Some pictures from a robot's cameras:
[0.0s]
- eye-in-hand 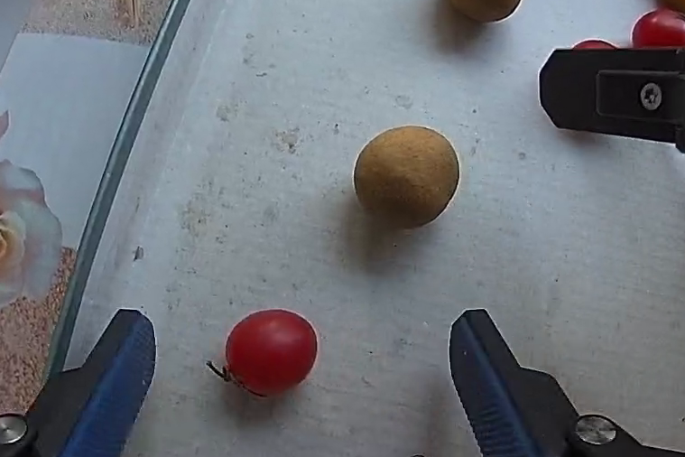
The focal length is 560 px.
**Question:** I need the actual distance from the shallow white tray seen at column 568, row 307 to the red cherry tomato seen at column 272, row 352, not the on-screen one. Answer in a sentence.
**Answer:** The distance of the shallow white tray seen at column 568, row 307 from the red cherry tomato seen at column 272, row 352 is about 8.2 cm.

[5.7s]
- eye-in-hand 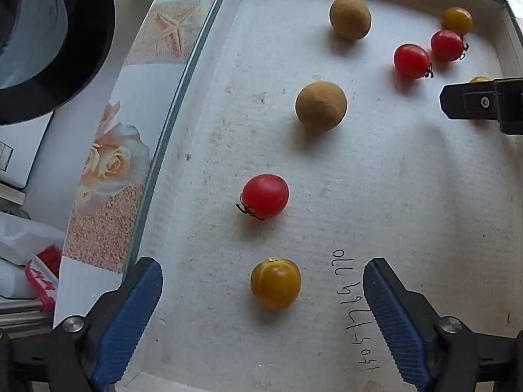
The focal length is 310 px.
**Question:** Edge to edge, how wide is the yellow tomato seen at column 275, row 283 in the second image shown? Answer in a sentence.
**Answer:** Edge to edge, the yellow tomato seen at column 275, row 283 in the second image shown spans 2.2 cm.

